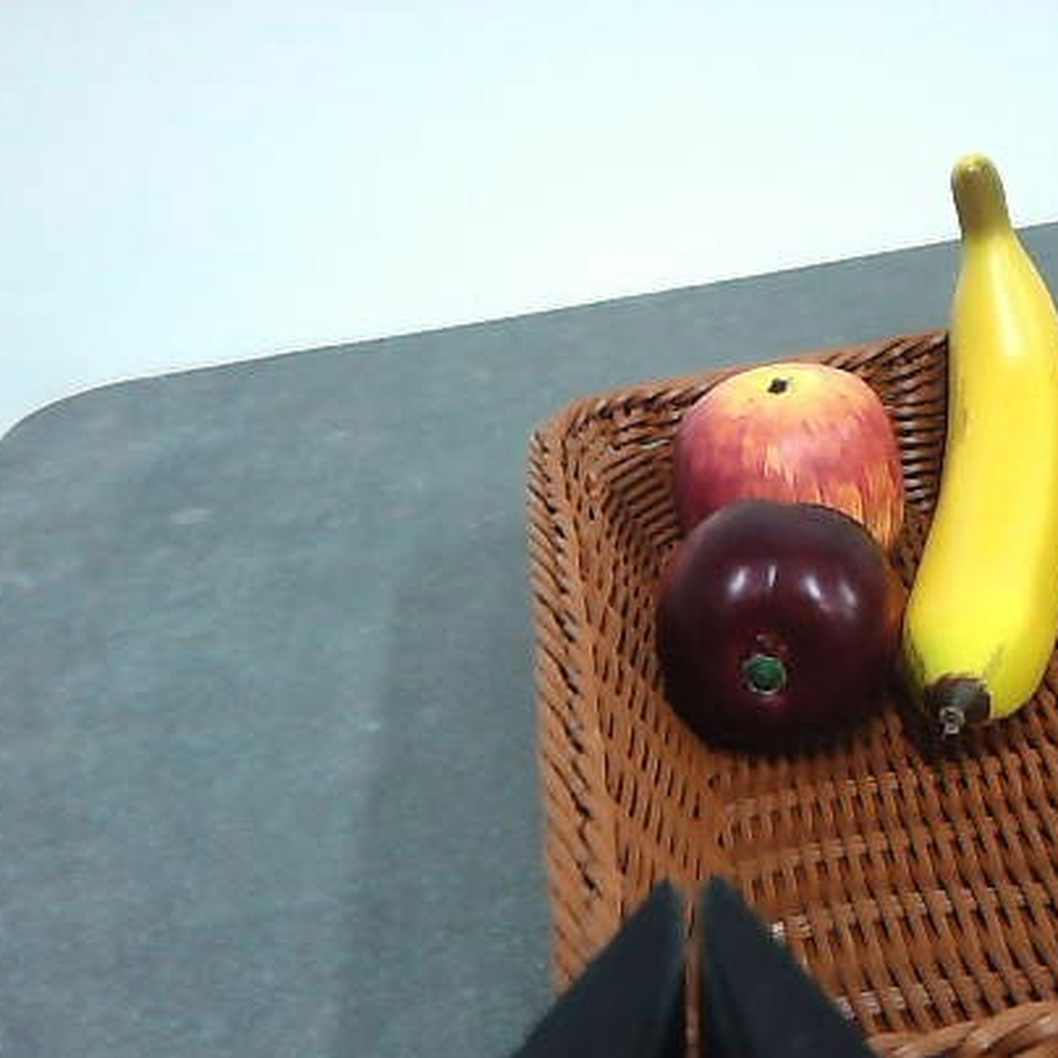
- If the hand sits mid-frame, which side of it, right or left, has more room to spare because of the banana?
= left
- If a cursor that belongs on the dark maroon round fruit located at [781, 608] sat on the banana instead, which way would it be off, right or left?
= right
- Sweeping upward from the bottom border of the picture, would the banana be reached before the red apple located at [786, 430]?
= yes
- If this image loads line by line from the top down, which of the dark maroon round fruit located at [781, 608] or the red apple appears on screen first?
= the red apple
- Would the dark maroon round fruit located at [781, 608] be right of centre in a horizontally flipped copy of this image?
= no
